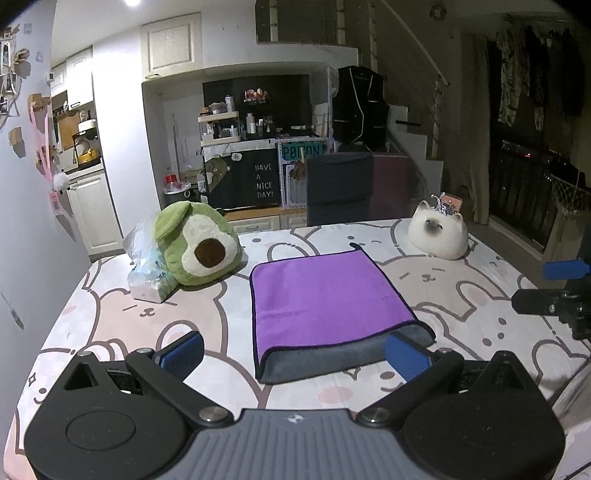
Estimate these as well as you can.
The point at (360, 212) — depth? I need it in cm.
154.0 cm.
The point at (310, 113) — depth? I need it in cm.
230.1 cm.
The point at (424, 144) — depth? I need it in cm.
218.2 cm.
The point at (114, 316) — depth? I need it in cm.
50.8 cm.
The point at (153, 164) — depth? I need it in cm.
194.0 cm.
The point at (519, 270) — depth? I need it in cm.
183.6 cm.
